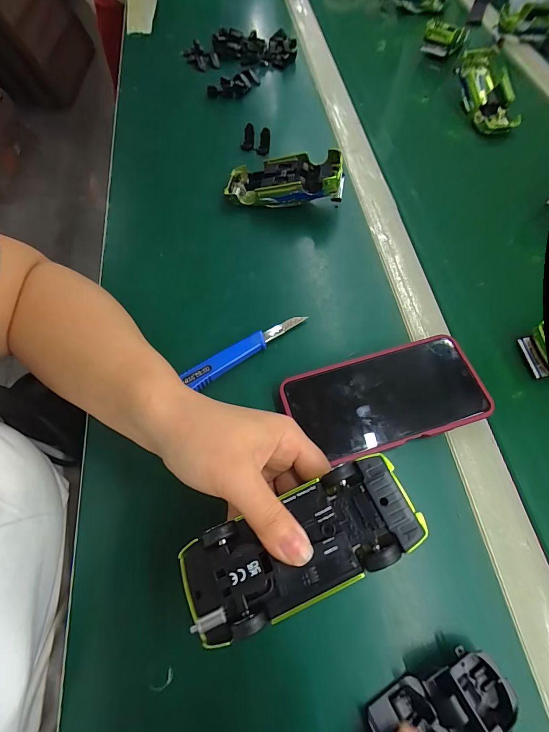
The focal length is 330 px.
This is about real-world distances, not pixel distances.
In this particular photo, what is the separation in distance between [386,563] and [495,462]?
0.160 meters

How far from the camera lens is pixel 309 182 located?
1.192 ft

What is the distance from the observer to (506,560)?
23.8 cm

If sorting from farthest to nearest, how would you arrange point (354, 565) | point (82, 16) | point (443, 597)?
point (82, 16) → point (443, 597) → point (354, 565)

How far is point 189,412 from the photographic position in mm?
196

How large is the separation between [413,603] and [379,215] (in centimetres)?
37.0

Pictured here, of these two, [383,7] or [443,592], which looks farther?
[383,7]

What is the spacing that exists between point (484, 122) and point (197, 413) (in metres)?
0.544

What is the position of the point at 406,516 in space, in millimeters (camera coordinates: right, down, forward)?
(70, 79, 175)

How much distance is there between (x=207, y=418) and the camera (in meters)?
0.194

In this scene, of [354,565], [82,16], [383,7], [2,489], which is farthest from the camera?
[82,16]

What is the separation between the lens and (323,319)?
32.3cm

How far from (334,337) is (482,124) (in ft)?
1.298

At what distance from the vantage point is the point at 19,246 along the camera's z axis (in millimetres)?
273

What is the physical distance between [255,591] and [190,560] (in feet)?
0.137

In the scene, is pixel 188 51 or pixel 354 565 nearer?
pixel 354 565

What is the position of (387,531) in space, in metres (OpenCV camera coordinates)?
(0.060, 0.087, 0.175)

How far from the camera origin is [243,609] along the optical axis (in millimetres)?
171

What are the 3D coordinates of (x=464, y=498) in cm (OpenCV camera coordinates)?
(14.5, 10.1, 25.2)

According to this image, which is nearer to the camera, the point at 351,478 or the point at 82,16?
the point at 351,478

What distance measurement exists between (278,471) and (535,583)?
0.657ft

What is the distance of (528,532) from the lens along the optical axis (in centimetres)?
24.6

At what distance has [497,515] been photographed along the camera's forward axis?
0.251 m
